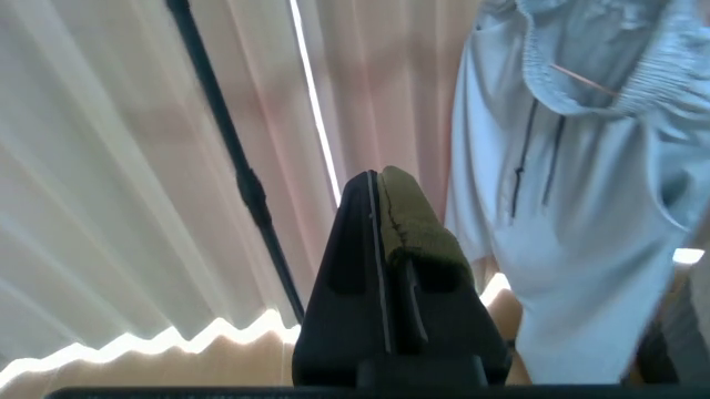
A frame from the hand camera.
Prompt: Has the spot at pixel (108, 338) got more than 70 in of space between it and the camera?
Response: No

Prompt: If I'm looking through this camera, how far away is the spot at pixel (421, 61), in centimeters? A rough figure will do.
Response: Around 68 cm

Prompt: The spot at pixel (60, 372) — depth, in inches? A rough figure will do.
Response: Around 48 in

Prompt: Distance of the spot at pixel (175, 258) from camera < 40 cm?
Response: No

